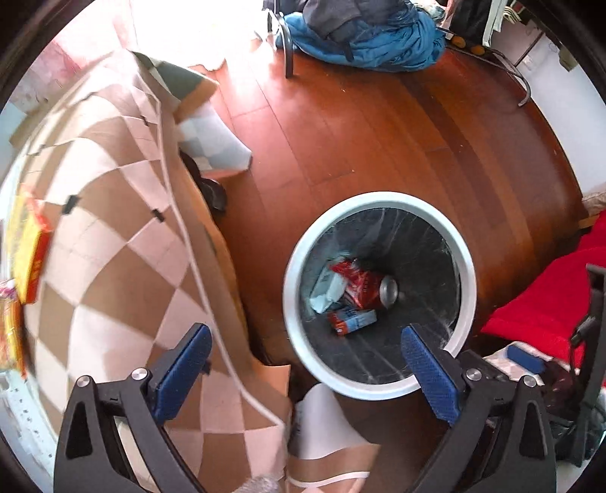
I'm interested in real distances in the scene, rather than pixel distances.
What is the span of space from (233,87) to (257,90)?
9.2cm

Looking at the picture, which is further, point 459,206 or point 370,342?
point 459,206

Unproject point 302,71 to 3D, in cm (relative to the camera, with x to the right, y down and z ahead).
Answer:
(-0.8, -63.4, 60.7)

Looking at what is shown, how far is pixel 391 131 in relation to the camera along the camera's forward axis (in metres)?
0.581

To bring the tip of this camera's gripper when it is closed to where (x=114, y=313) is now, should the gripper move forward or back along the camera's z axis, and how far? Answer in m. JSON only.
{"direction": "back", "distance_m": 0.045}

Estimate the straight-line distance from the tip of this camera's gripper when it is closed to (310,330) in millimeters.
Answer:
175

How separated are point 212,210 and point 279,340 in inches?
13.44

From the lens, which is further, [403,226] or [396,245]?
[396,245]

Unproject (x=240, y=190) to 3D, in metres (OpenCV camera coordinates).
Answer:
(-0.160, -0.166, 0.545)

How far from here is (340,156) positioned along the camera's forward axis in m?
0.564

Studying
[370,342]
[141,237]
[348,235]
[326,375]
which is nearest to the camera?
[141,237]

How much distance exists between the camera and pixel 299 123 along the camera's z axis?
57.5cm

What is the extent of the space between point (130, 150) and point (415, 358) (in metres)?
0.237

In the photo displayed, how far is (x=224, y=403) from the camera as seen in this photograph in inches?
5.50

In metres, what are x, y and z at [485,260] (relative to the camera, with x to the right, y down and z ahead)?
(0.536, 0.008, 0.538)

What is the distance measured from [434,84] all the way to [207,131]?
0.871 metres

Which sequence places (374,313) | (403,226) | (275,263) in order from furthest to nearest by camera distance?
(275,263) > (374,313) > (403,226)

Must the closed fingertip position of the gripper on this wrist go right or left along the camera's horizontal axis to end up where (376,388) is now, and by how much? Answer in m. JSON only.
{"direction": "right", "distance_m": 0.085}

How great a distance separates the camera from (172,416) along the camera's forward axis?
0.059 meters

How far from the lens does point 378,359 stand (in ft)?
1.047

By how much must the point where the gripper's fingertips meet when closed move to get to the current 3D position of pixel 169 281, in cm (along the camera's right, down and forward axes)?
(-9.4, -1.8, 1.1)

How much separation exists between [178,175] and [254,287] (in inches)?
12.96

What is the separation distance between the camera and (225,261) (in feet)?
0.913

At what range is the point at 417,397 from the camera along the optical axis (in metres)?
0.494

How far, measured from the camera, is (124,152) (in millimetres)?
125

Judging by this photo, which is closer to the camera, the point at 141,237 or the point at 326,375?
the point at 141,237

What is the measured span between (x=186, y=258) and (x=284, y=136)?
0.510 m
